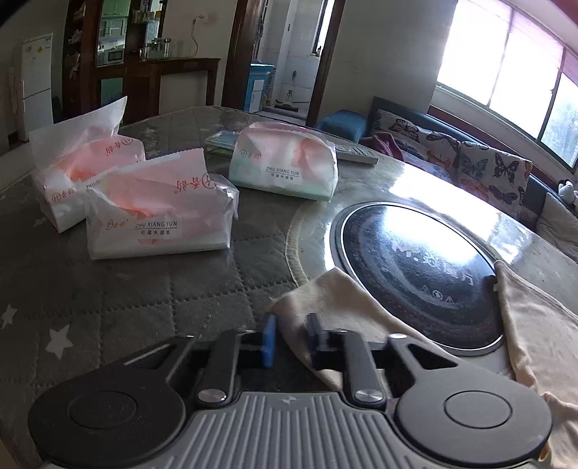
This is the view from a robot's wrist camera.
point column 239, row 262 ↔ the grey quilted cover at column 108, row 296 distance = 0.111 metres
point column 312, row 243 ↔ point column 310, row 371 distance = 0.132 metres
point column 280, row 160 ↔ point column 487, row 248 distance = 0.337 metres
